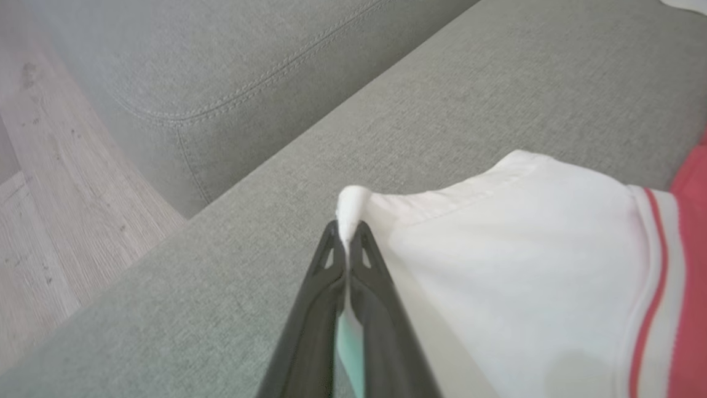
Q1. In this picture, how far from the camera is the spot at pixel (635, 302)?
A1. about 11.8 cm

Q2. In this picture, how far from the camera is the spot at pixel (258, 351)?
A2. about 12.4 cm

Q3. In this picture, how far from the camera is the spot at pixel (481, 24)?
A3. about 23.2 cm

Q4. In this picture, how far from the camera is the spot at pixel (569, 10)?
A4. about 22.3 cm

